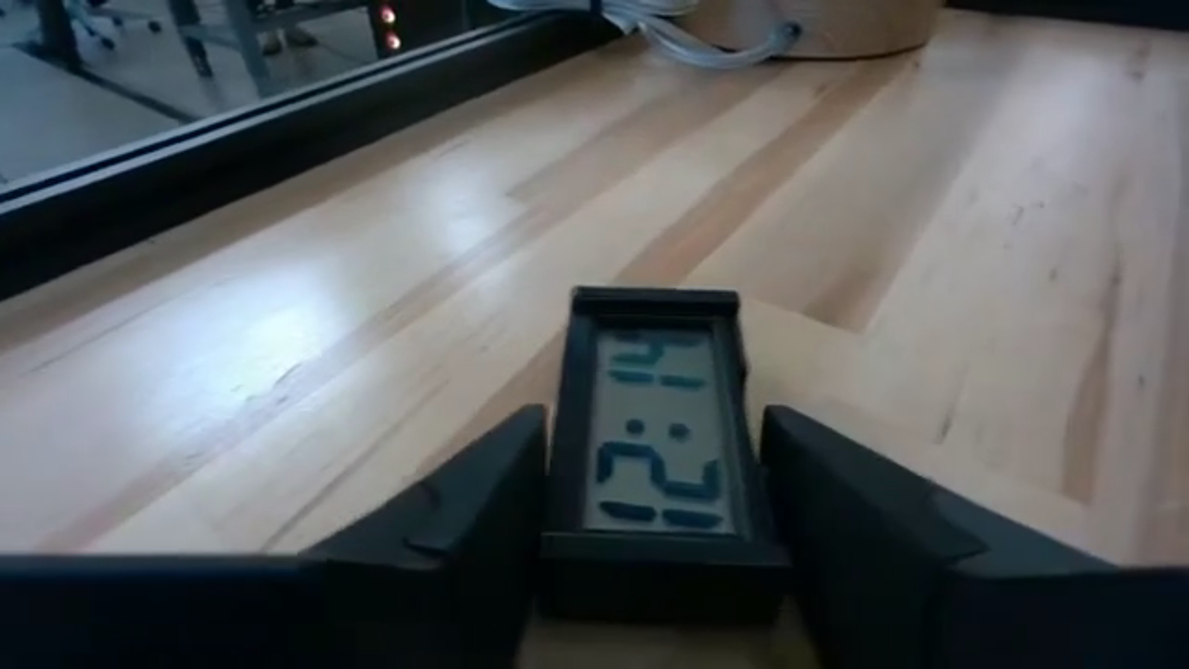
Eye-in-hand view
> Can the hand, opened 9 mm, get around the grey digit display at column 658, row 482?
No
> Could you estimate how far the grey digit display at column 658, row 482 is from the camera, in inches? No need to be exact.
Close to 4 in.
